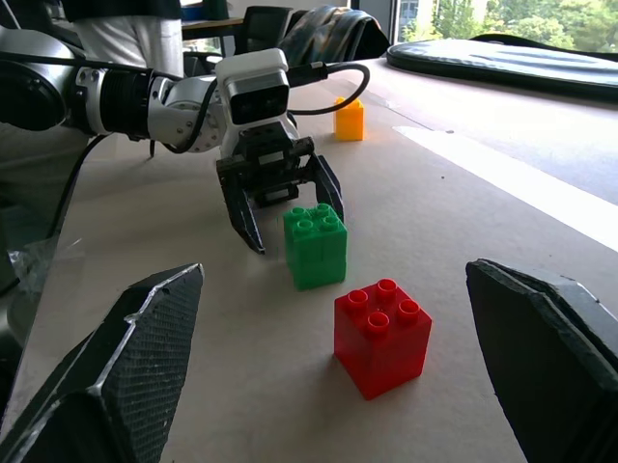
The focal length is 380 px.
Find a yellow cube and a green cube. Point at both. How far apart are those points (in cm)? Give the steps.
Yellow cube: pixel (349, 118), depth ≈ 41.7 cm
Green cube: pixel (316, 233), depth ≈ 21.5 cm
Gap in the image plane ≈ 13.3 cm
Depth gap = 41.7 - 21.5 = 20.2 cm
Straight-line distance = sqrt(gap in the image plane^2 + depth gap^2) = sqrt(13.3^2 + 20.2^2) = 24.2 cm
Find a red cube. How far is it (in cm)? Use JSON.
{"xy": [382, 327], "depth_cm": 15.1}
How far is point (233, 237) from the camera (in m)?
0.28
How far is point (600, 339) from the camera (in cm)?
6.0
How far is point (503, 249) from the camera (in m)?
0.25
